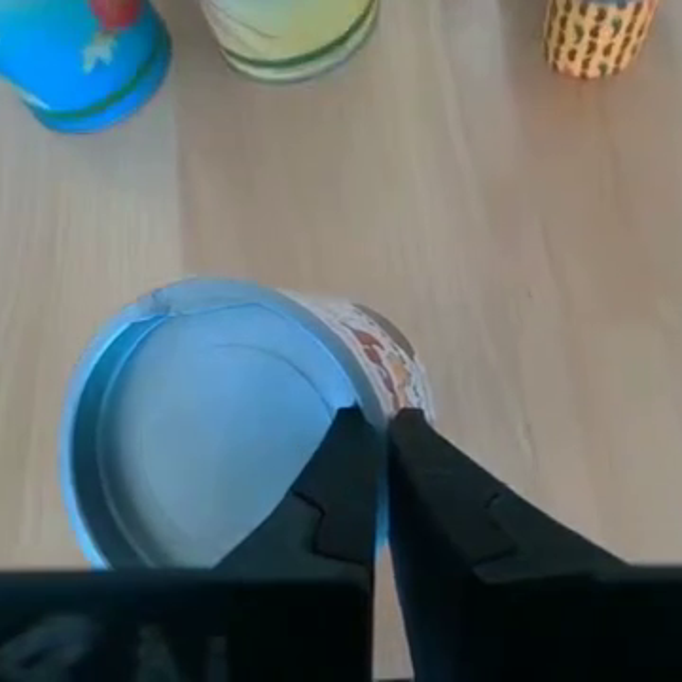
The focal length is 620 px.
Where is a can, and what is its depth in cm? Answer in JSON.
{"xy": [287, 38], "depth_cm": 21.7}
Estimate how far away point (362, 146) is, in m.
0.216
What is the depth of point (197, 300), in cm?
11.0
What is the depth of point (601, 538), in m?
0.292
